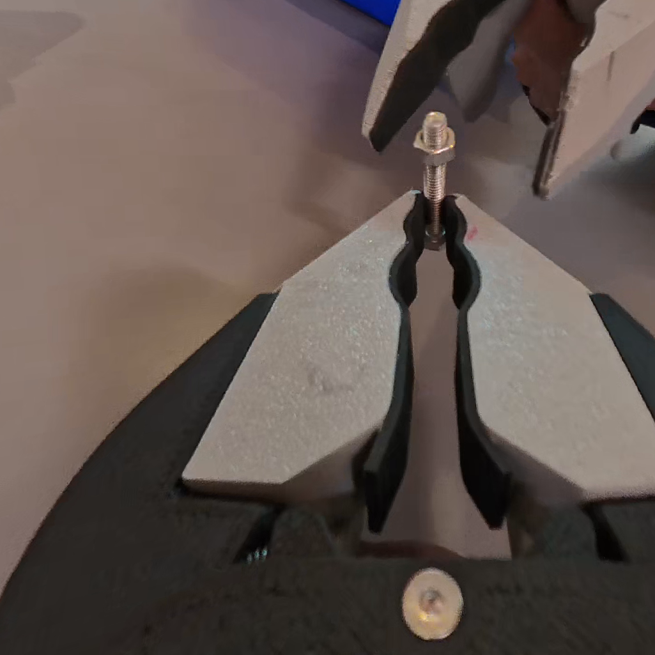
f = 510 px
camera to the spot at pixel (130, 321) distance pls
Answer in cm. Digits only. 20.7
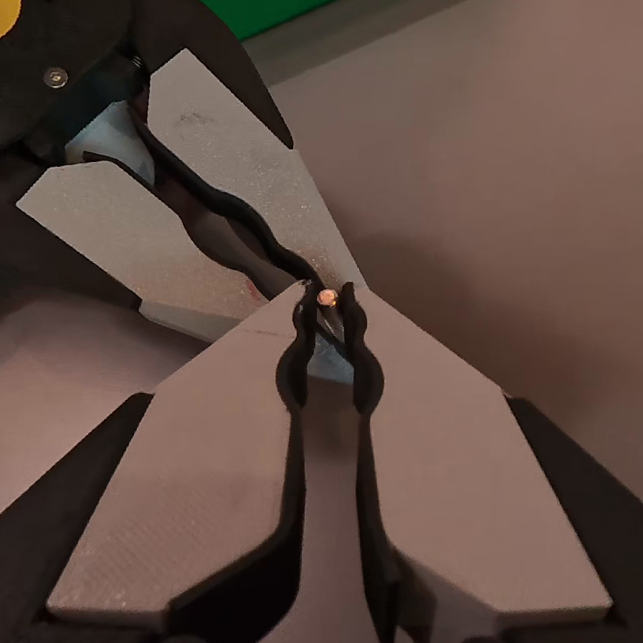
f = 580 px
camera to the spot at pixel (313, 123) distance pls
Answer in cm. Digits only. 29.6
